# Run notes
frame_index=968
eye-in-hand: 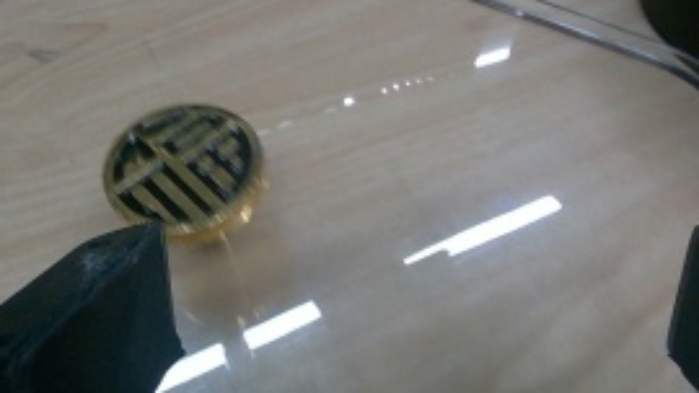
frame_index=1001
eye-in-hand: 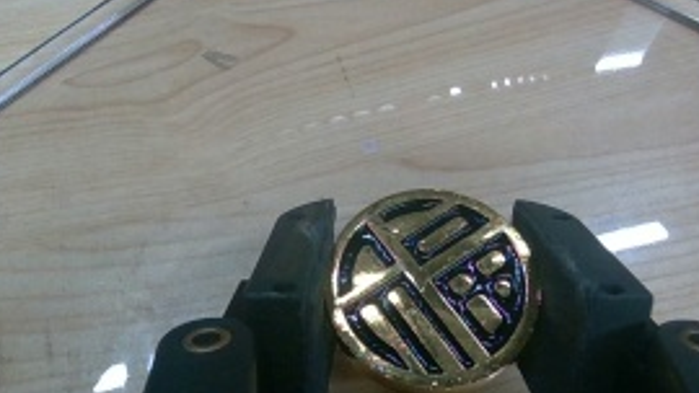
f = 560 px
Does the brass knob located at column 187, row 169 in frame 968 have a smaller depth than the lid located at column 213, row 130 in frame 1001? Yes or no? Yes
